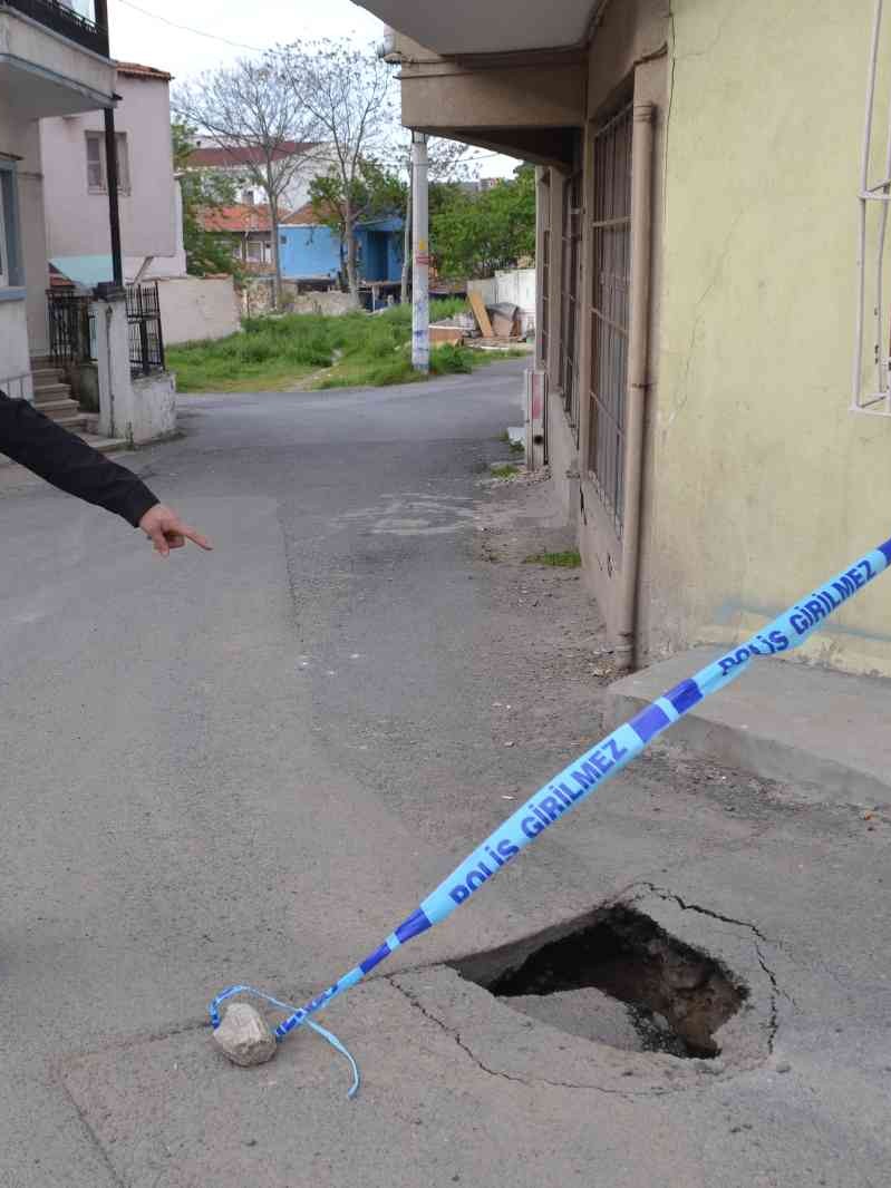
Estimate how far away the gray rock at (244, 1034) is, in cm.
323.0
